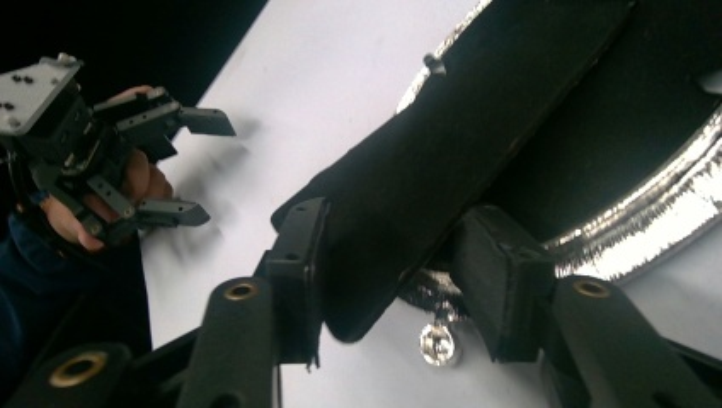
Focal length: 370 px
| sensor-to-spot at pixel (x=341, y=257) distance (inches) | 4 |
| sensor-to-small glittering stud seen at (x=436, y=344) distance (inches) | 5 |
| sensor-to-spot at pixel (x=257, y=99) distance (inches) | 13 |
